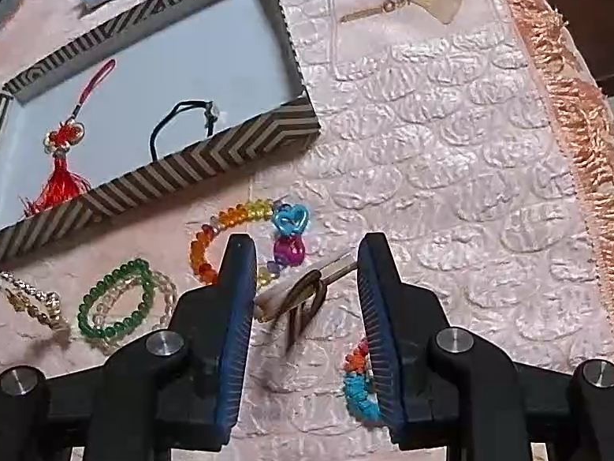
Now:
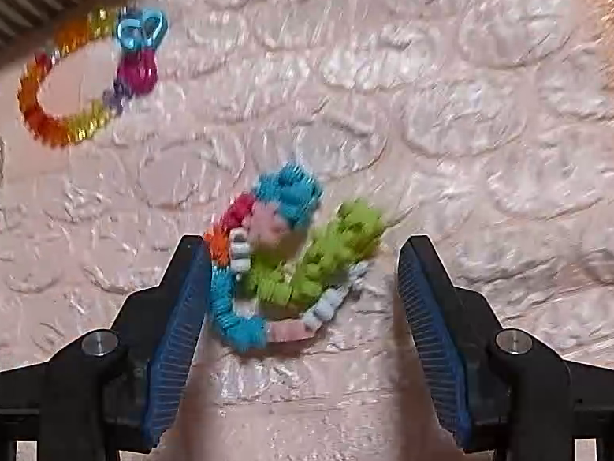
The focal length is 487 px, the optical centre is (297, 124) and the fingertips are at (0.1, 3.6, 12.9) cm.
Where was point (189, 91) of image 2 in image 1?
[329, 265]
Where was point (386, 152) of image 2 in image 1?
[457, 307]
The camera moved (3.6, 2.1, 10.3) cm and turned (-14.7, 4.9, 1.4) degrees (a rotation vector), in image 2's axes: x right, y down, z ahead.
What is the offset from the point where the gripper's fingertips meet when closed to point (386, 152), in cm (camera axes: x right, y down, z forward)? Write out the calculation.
Same point in image 1: (457, 307)
Lens distortion: too large to triangulate
Estimated depth ≈ 14.5 cm
Right of the camera = (x − centre x) × depth / focal length = (386 − 297) × 14.5 / 487 = 2.6 cm
Down from the camera = (y − centre y) × depth / focal length = (152 − 124) × 14.5 / 487 = 0.8 cm
From the fingertips = (right, down, depth) − fingertips = (2.6, 0.8, 14.5) − (0.1, 3.6, 12.9) = (2.5, -2.8, 1.6) cm
Between the fingers? no
